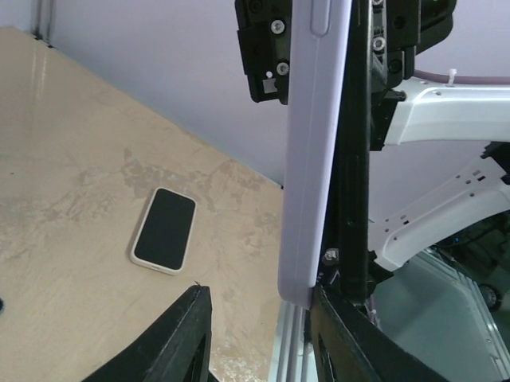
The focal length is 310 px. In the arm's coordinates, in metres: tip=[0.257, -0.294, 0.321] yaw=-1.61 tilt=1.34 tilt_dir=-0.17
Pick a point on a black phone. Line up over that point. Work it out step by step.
Black phone: pixel (160, 247)
Spot straight below the gripper: (260, 302)
Offset right in the image ≈ 0.001 m
Offset up in the image ≈ 0.236 m
Image right, in the arm's axes = (cos(yaw), sin(yaw)) = (cos(-1.61), sin(-1.61)) = (-0.039, -0.999)
Image up, in the arm's axes = (-sin(yaw), cos(yaw)) = (0.999, -0.039)
Move = offset right × image right + offset up × image up = 0.001 × (-0.039, -0.999) + 0.236 × (0.999, -0.039) = (0.236, -0.010) m
Goal = tip + move = (0.257, -0.294) + (0.236, -0.010) = (0.493, -0.304) m
Distance to move = √(0.236² + (-0.010)²) = 0.236 m
Lined up before moving (within 0.02 m)? 0.236 ≥ 0.02, so no
